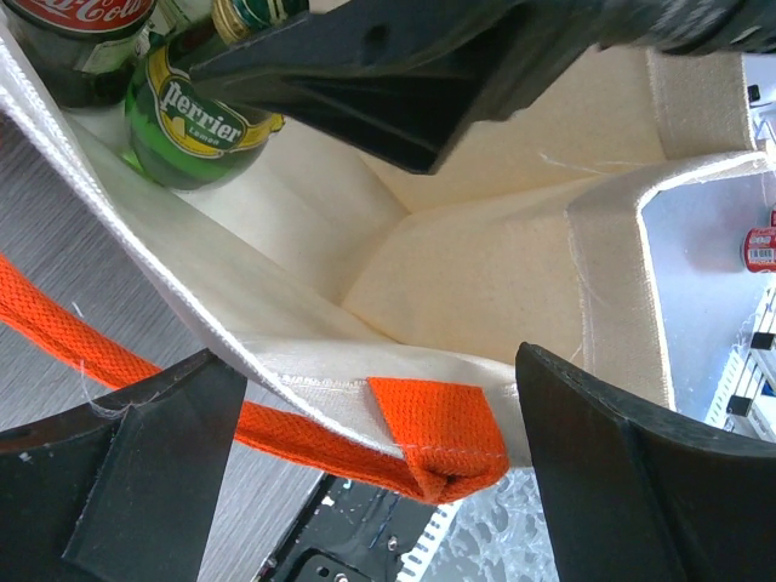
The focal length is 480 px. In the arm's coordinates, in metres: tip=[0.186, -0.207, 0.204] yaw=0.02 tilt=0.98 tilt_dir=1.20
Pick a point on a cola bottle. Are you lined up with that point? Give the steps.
Cola bottle: at (76, 43)
Spot straight below the gripper: (381, 347)
Offset right in the picture ≈ -0.087 m
Offset up in the picture ≈ 0.113 m
Picture right, in the arm's axes = (cos(yaw), sin(yaw)) = (cos(0.02), sin(0.02)) = (1.000, 0.020)
Picture up, in the arm's axes = (-sin(yaw), cos(yaw)) = (-0.020, 1.000)
Move = offset right * picture right + offset up * picture up = -0.087 * (1.000, 0.020) + 0.113 * (-0.020, 1.000) = (-0.089, 0.111) m
New position = tip + move = (0.186, -0.207) + (-0.089, 0.111) = (0.097, -0.096) m
Distance to move = sqrt((-0.089)^2 + 0.111^2) = 0.142 m
Lined up (within 0.02 m)? 0.142 >= 0.02, so no
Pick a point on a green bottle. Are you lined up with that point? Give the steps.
Green bottle: at (192, 142)
Spot straight below the gripper: (381, 347)
Offset right in the picture ≈ -0.044 m
Offset up in the picture ≈ 0.081 m
Picture right, in the arm's axes = (cos(yaw), sin(yaw)) = (cos(0.02), sin(0.02)) = (1.000, 0.020)
Picture up, in the arm's axes = (-sin(yaw), cos(yaw)) = (-0.020, 1.000)
Move = offset right * picture right + offset up * picture up = -0.044 * (1.000, 0.020) + 0.081 * (-0.020, 1.000) = (-0.046, 0.080) m
New position = tip + move = (0.186, -0.207) + (-0.046, 0.080) = (0.140, -0.127) m
Distance to move = sqrt((-0.046)^2 + 0.080^2) = 0.092 m
Lined up (within 0.02 m)? 0.092 >= 0.02, so no
